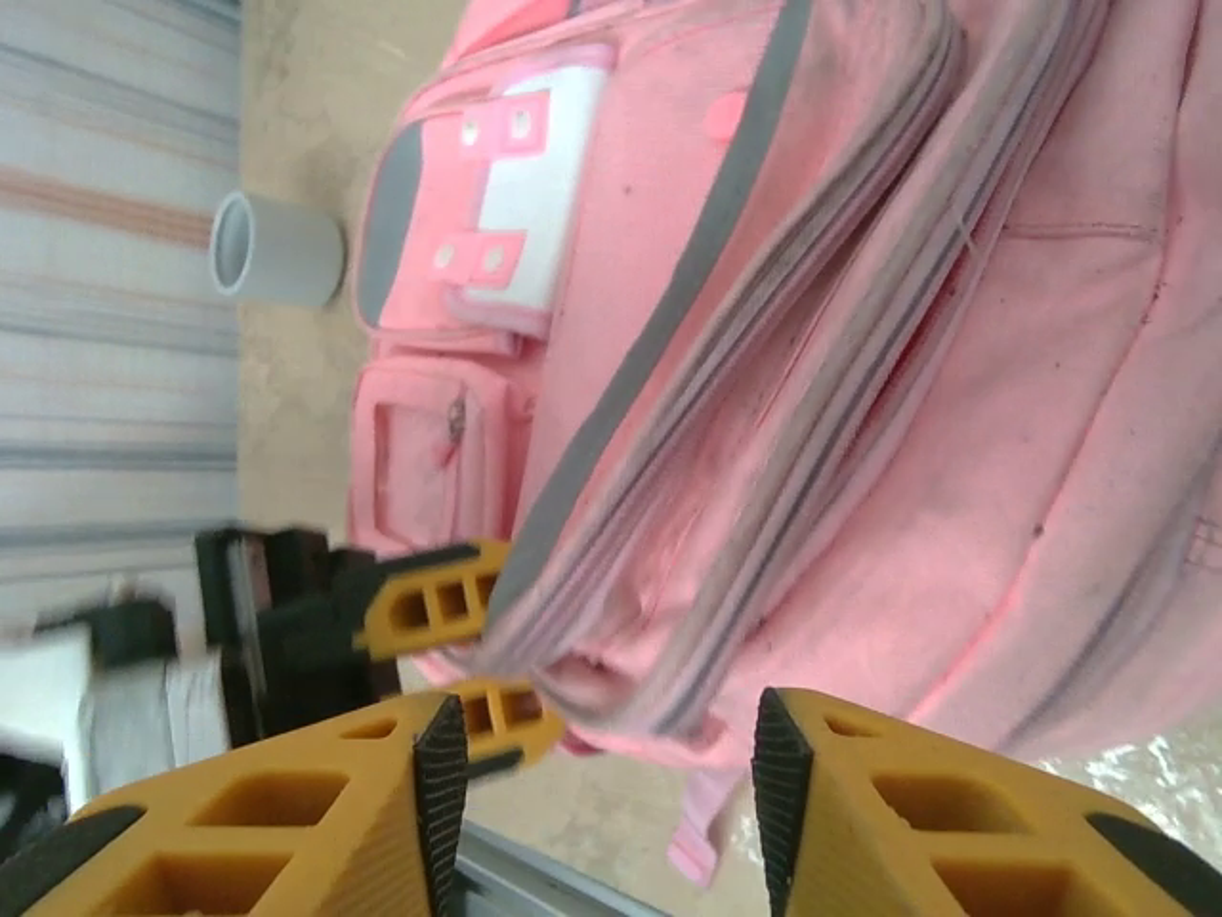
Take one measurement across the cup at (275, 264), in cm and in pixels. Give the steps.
Actual size ≈ 7.4 cm
Endpoints: (269, 302), (286, 202)
Size in pixels = √((286 - 269)² + (302 - 202)²) = 101 px
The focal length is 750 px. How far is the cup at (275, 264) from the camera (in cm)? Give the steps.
Distance from the camera = focal length · actual size / size in pixels = 750 · 7.4 / 101 = 55.0 cm
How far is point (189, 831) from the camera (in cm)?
6.0
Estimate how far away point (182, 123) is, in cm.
72.9
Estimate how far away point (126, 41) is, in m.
0.69
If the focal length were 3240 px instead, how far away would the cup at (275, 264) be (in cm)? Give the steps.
Distance from the camera = focal length · actual size / size in pixels = 3240 · 7.4 / 101 = 237.4 cm
